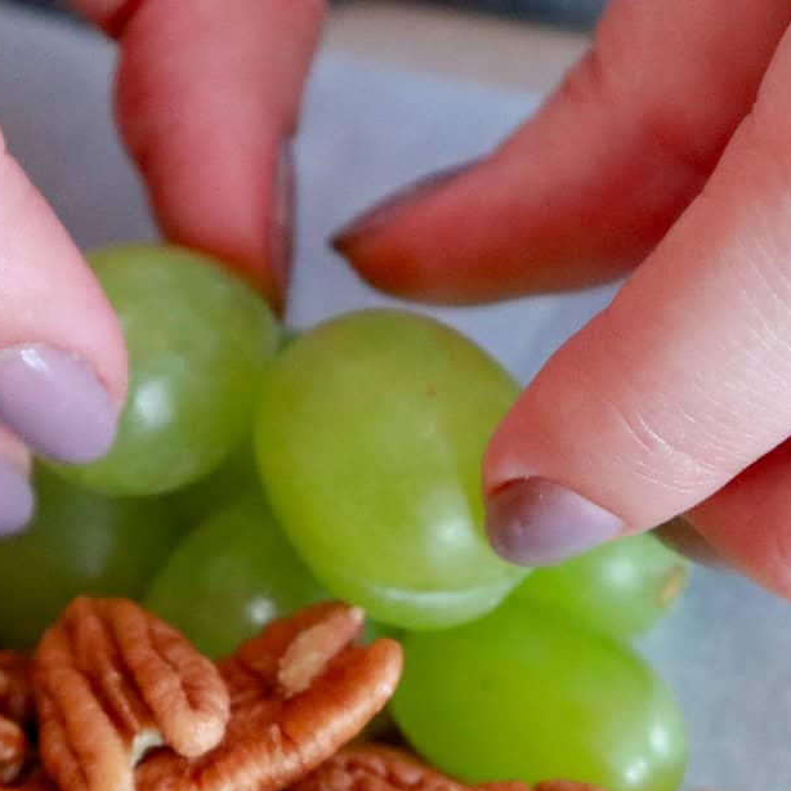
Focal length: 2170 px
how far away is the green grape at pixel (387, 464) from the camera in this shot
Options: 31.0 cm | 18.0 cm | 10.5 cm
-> 18.0 cm
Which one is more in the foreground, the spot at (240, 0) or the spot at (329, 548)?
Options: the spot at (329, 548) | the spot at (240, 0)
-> the spot at (329, 548)
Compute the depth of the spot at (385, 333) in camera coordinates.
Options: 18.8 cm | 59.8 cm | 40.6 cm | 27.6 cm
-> 18.8 cm
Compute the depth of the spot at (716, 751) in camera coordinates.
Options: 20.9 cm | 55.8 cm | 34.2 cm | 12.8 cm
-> 20.9 cm
